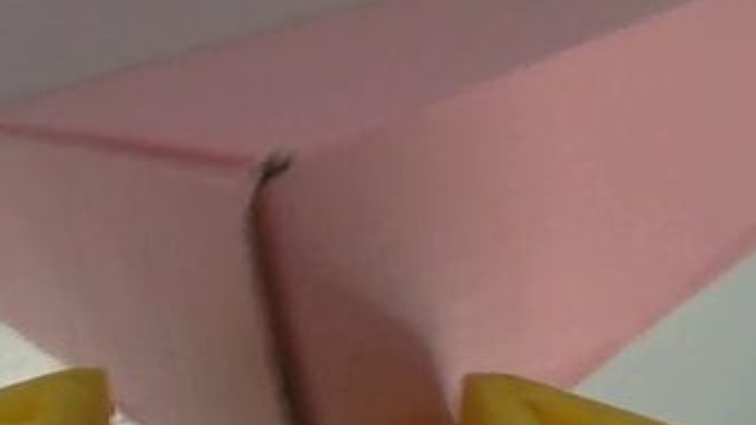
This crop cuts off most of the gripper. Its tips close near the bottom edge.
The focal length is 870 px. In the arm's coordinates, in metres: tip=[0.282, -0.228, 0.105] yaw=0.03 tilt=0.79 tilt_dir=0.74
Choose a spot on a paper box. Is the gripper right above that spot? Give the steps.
Paper box: pixel (499, 202)
Going straight down, the gripper lands at: (287, 412)
Gap right in the image ≈ 0.027 m
Gap up in the image ≈ 0.021 m
Image right, in the arm's axes = (cos(yaw), sin(yaw)) = (cos(0.03), sin(0.03)) = (1.000, 0.030)
Image up, in the arm's axes = (-sin(yaw), cos(yaw)) = (-0.030, 1.000)
Move = gap right · image right + gap up · image up = 0.027 · (1.000, 0.030) + 0.021 · (-0.030, 1.000) = (0.026, 0.022) m
Target = tip + move = (0.282, -0.228) + (0.026, 0.022) = (0.308, -0.206) m
Length of the move = √(0.026² + 0.022²) = 0.034 m
Lined up (within 0.02 m)? 0.034 ≥ 0.02, so no
